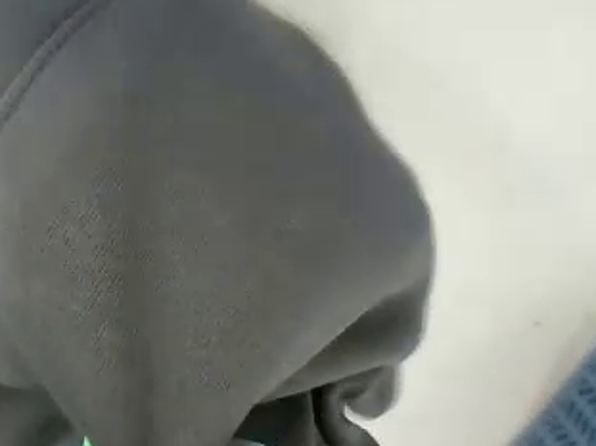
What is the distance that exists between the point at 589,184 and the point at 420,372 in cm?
17.0

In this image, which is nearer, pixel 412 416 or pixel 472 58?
pixel 472 58

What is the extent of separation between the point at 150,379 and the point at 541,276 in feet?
1.29

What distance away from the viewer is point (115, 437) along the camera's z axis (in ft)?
0.36

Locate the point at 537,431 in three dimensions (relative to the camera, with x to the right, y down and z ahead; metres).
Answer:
(0.181, 0.151, 0.482)

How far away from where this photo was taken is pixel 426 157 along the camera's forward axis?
0.42 meters

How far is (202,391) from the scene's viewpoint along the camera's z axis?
114mm

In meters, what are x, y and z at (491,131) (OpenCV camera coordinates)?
(0.121, -0.056, 0.422)

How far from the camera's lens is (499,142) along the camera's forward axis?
1.392ft

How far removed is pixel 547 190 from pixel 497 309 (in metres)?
0.09

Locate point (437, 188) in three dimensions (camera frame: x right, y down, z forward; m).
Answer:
(0.087, -0.021, 0.428)

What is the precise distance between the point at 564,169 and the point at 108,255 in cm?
38.4

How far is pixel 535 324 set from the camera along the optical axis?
468 mm

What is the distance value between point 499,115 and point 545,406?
0.726 ft

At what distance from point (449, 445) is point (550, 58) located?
0.28 metres

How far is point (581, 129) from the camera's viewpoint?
429mm

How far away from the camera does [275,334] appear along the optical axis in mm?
119

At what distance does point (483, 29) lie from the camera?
1.317 feet

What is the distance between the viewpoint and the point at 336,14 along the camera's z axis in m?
0.39
